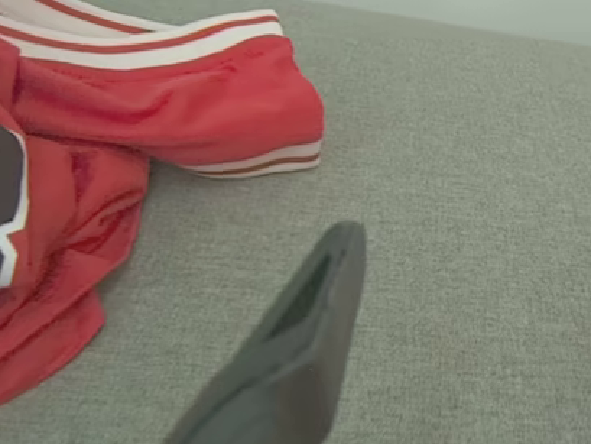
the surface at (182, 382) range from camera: 22 cm.
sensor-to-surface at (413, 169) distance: 28 cm.
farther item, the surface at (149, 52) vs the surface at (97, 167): The surface at (149, 52).
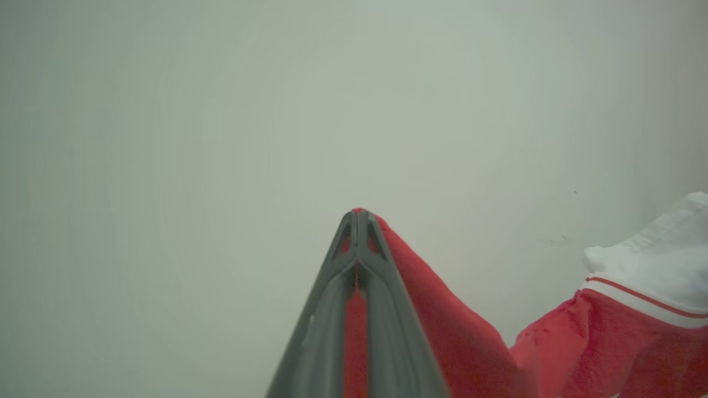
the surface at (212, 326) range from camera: 35 cm.
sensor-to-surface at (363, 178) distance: 50 cm.
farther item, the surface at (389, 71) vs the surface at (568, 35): The surface at (568, 35).
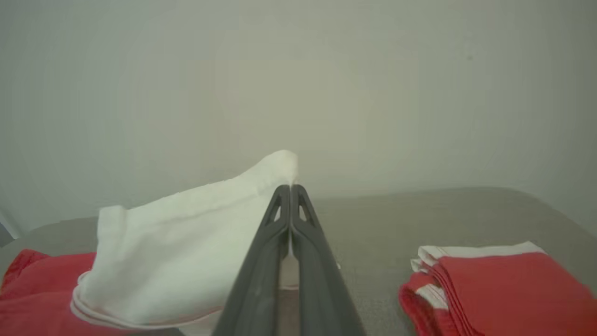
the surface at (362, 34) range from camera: 40 cm.
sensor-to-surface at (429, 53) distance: 40 cm.
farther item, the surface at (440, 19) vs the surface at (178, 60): The surface at (178, 60).
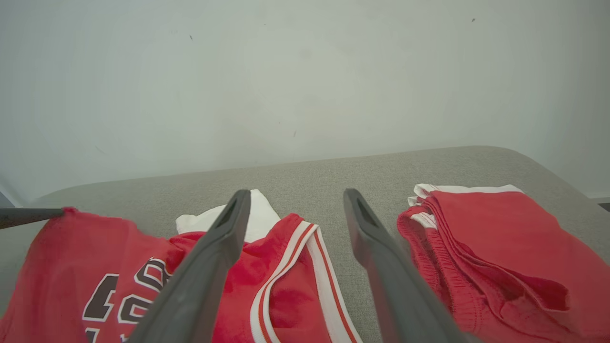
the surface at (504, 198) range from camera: 24 cm.
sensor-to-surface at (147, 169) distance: 66 cm.
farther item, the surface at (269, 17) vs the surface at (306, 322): The surface at (269, 17).
